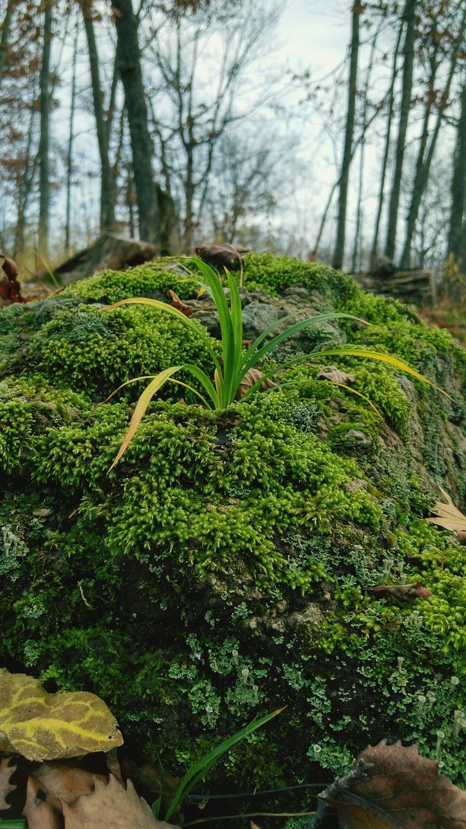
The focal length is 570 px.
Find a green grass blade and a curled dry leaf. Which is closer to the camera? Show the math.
Green grass blade: pixel (389, 361), depth: about 29.9 cm
Curled dry leaf: pixel (400, 591), depth: about 25.6 cm
Compare the depths: 25.6 < 29.9
Answer: curled dry leaf
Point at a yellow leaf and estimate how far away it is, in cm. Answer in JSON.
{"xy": [144, 408], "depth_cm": 24.0}
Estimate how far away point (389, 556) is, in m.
0.274
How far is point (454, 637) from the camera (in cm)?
23.6
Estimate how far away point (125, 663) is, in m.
0.251
